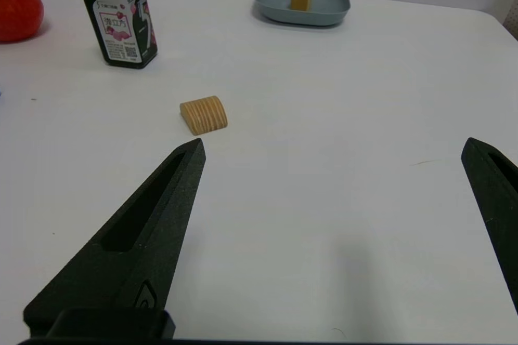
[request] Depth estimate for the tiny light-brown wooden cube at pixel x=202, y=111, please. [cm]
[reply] approximately 27.9 centimetres
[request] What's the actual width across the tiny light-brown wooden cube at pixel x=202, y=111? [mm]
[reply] approximately 32 millimetres
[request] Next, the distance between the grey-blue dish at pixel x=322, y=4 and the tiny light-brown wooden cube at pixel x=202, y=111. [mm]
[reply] approximately 332 millimetres
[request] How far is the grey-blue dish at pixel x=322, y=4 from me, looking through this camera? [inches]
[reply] approximately 20.4 inches
